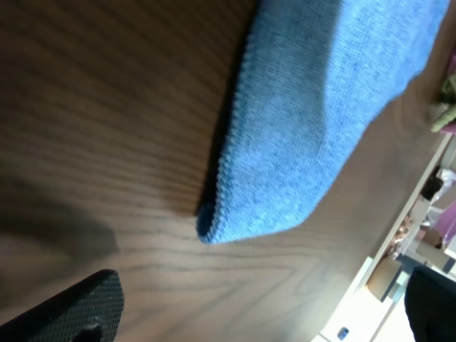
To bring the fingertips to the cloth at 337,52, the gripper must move 3.2 cm right, 6.1 cm up and 6.2 cm forward.
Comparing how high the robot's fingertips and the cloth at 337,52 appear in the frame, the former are lower.
